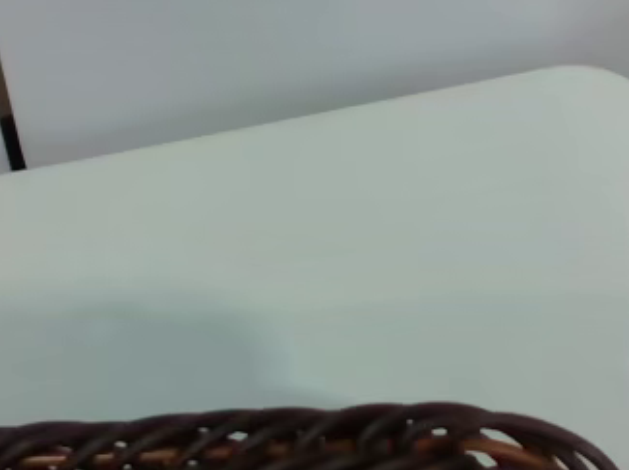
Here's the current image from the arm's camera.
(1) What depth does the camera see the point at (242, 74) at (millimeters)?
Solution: 558
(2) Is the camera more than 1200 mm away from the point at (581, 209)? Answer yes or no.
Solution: No
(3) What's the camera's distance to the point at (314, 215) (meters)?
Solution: 0.494
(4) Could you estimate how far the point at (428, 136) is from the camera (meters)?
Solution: 0.530
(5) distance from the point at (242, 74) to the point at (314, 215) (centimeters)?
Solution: 9.9
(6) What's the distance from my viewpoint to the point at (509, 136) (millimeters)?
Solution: 530
